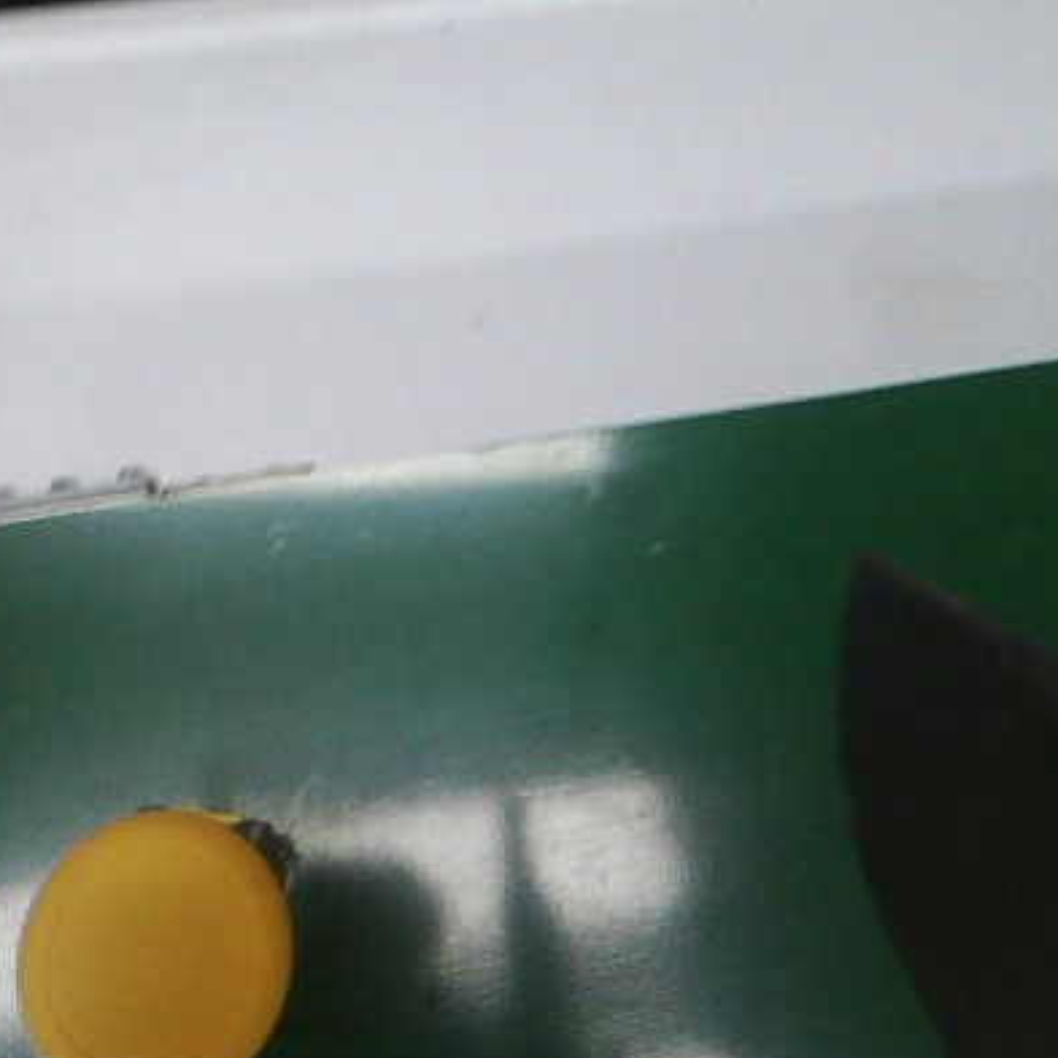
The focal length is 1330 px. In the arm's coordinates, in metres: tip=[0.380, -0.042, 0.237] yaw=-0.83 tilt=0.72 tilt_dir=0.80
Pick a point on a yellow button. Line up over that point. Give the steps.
Yellow button: at (160, 940)
Going straight down, the gripper lands at: (405, 820)
Error right in the image ≈ -0.027 m
Error up in the image ≈ -0.017 m
Image right, in the arm's axes = (cos(yaw), sin(yaw)) = (cos(-0.83), sin(-0.83)) = (0.675, -0.738)
Image up, in the arm's axes = (-sin(yaw), cos(yaw)) = (0.738, 0.675)
Move = error right × image right + error up × image up = -0.027 × (0.675, -0.738) + (-0.017) × (0.738, 0.675) = (-0.031, 0.008) m
Target = tip + move = (0.380, -0.042) + (-0.031, 0.008) = (0.349, -0.034) m
Length of the move = √((-0.031)² + 0.008²) = 0.032 m
Already lined up (within 0.02 m)? 0.032 ≥ 0.02, so no
